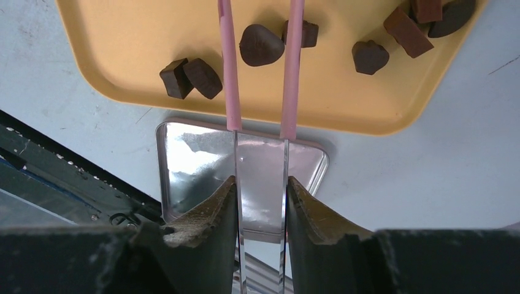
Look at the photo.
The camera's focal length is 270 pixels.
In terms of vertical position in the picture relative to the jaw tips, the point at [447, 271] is further down.
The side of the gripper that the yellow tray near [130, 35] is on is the left.
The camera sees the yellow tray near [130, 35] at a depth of 220 mm.
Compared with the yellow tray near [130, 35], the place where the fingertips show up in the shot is lower.
